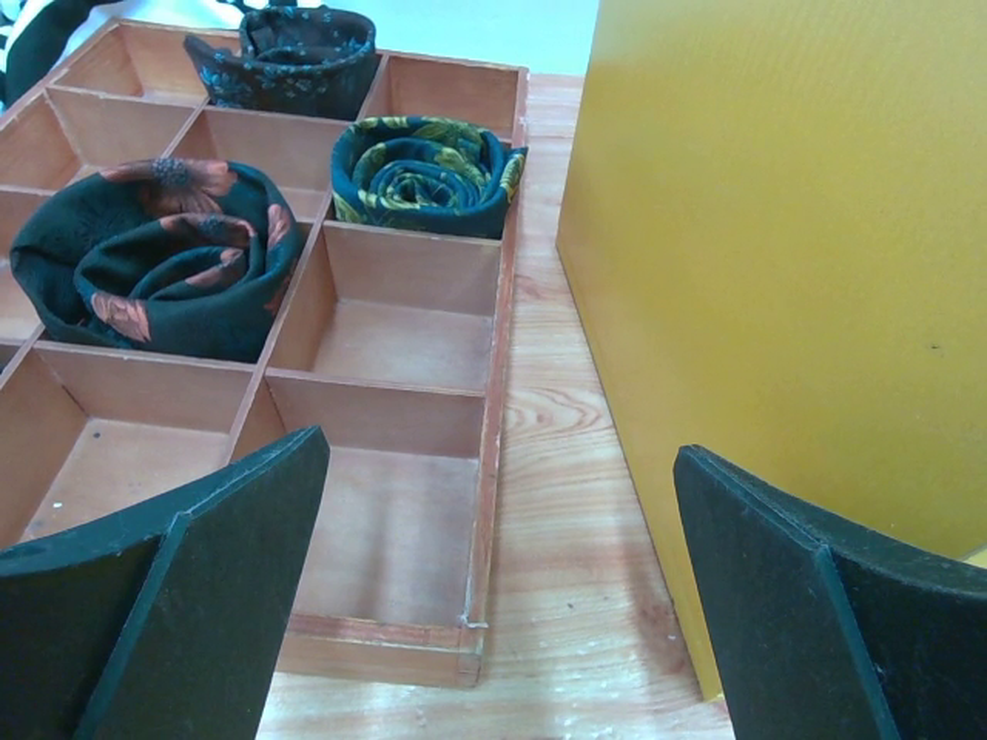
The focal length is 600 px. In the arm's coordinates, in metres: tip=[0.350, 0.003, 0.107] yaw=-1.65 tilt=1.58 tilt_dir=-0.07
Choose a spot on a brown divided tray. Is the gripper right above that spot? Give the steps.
Brown divided tray: at (494, 447)
Going straight down, the gripper lands at: (490, 537)
Error right in the picture ≈ -0.001 m
Error up in the picture ≈ 0.034 m
Picture right, in the arm's axes = (cos(yaw), sin(yaw)) = (cos(-1.65), sin(-1.65)) = (-0.079, -0.997)
Picture up, in the arm's axes = (-sin(yaw), cos(yaw)) = (0.997, -0.079)
Move = error right × picture right + error up × picture up = -0.001 × (-0.079, -0.997) + 0.034 × (0.997, -0.079) = (0.034, -0.002) m
New position = tip + move = (0.350, 0.003) + (0.034, -0.002) = (0.384, 0.001) m
Distance to move = √(0.034² + (-0.002)²) = 0.034 m
Lined up (within 0.02 m)? 0.034 ≥ 0.02, so no
